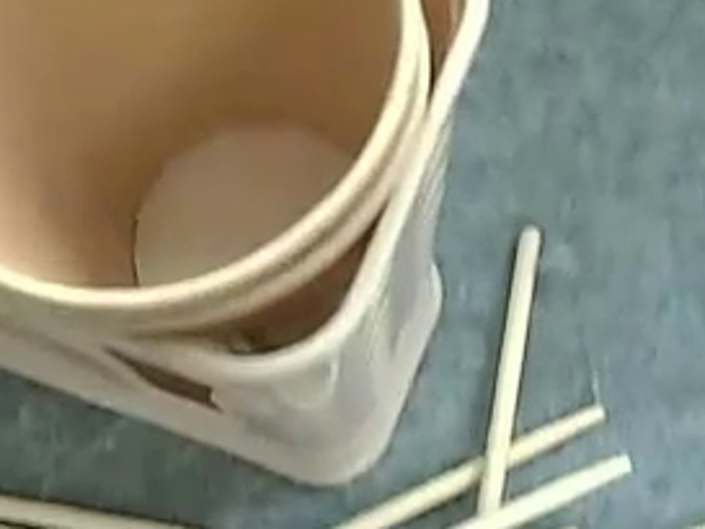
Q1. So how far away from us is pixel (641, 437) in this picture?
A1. 301 mm.

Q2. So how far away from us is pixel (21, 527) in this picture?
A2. 299 mm.

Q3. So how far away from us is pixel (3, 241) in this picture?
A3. 180 mm.

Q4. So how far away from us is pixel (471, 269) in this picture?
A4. 317 mm.

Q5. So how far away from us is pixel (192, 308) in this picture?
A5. 149 mm.

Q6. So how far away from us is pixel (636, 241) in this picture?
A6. 317 mm.

